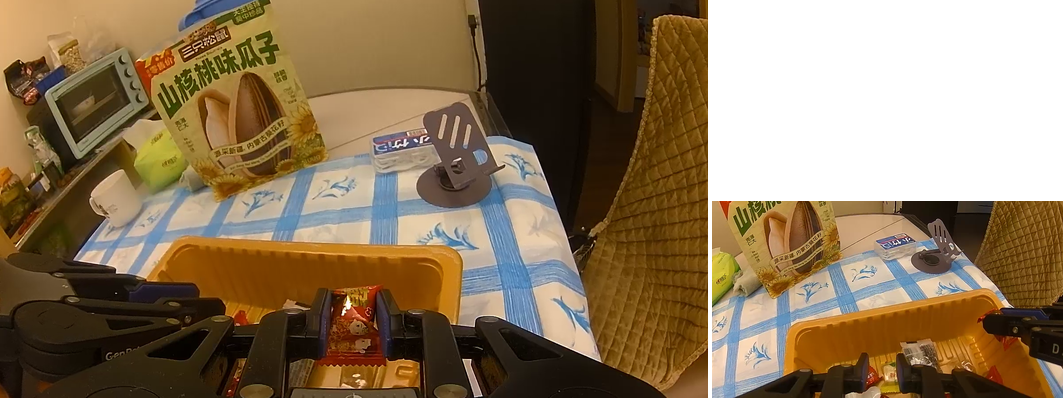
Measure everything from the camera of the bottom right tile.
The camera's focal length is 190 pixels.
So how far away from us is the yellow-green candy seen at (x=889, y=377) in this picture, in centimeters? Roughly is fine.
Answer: 22 cm.
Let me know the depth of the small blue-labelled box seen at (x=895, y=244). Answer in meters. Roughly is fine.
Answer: 0.39 m.
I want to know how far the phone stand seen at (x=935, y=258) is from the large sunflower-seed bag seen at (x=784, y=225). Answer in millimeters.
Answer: 314 mm.
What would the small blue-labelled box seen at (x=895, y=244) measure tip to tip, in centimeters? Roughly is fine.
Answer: 9 cm.
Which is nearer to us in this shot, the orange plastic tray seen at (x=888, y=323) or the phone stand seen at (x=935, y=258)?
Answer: The orange plastic tray.
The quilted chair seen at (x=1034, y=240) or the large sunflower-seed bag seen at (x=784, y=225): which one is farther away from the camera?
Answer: The quilted chair.
